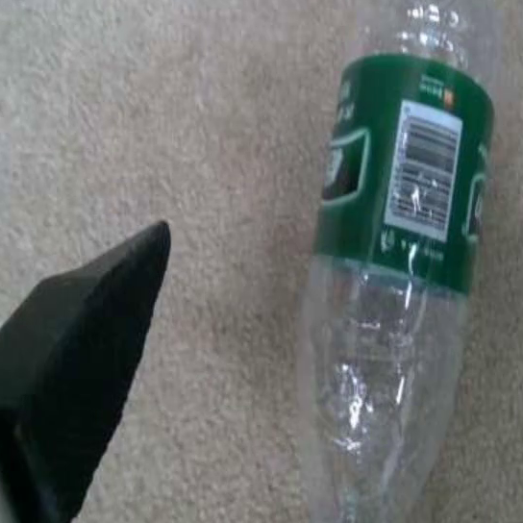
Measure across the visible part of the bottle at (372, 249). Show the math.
Real size ≈ 5.3 cm
Endpoints: (315, 241), (471, 263)
Apparent size = √((471 − 315)² + (263 − 241)²) = 158 px
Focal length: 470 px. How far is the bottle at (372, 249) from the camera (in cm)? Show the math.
Depth = focal length × real size ÷ apparent size = 470 × 5.3 ÷ 158 = 15.8 cm
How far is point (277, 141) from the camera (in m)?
0.21
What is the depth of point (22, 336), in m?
0.08
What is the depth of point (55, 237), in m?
0.20
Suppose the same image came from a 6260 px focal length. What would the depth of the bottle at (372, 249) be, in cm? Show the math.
Depth = focal length × real size ÷ apparent size = 6260 × 5.3 ÷ 158 = 210.0 cm
